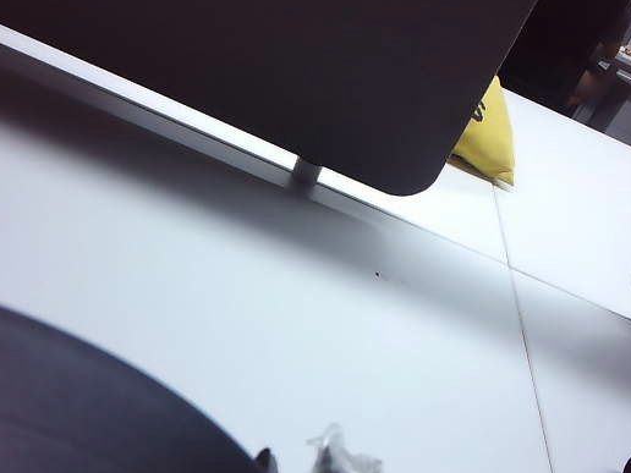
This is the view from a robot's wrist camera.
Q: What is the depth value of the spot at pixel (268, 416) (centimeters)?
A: About 27.6 centimeters.
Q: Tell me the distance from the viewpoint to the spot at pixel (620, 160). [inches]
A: About 38.6 inches.
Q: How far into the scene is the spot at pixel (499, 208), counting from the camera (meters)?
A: About 0.601 meters.
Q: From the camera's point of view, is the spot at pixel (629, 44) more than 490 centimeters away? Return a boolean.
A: False
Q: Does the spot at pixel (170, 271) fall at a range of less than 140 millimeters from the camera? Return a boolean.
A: False
